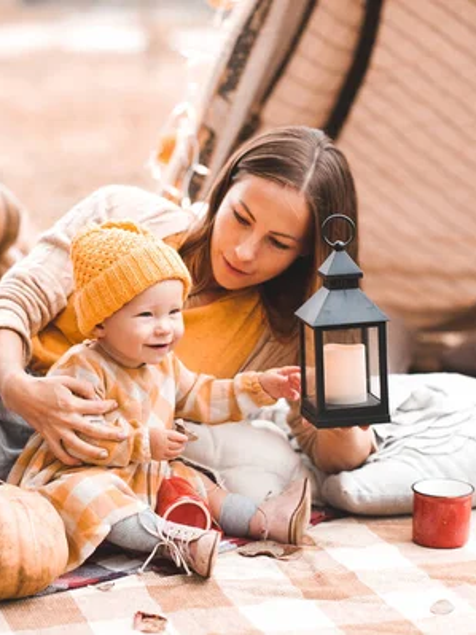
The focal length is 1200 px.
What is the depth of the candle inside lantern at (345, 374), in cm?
224.2
